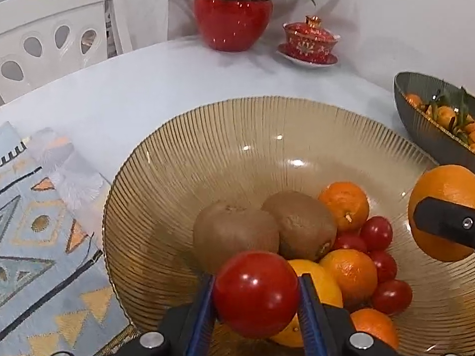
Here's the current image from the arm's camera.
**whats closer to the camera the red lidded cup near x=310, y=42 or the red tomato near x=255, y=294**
I'd say the red tomato.

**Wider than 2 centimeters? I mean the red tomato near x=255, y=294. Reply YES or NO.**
YES

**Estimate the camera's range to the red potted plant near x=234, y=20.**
Around 49.0 centimeters.

